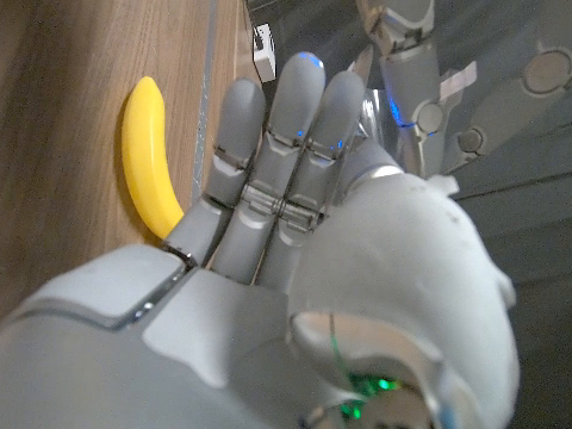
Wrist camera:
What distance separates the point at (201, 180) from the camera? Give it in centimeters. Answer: about 39.7 centimeters
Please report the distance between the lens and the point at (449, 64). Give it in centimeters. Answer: about 64.7 centimeters
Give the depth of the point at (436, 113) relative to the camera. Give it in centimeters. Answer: about 12.4 centimeters
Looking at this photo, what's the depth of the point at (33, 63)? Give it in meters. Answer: about 0.195 meters
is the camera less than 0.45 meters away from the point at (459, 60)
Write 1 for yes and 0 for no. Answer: 0
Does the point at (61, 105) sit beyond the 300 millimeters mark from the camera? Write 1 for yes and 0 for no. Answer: 0
